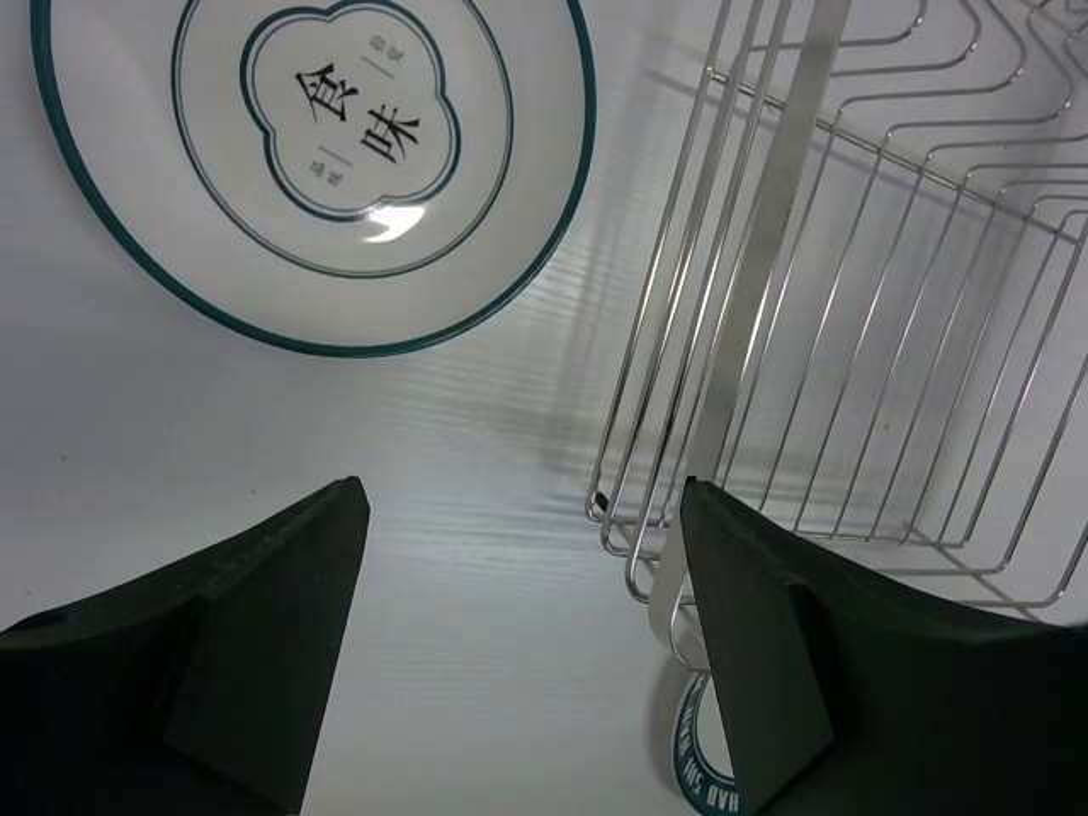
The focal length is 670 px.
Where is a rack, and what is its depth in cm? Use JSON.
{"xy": [855, 352], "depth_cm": 36.4}
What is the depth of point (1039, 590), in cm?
50.7
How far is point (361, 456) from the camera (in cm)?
27.4
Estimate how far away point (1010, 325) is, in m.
0.41
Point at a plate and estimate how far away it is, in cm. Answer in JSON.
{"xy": [345, 177], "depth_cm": 24.3}
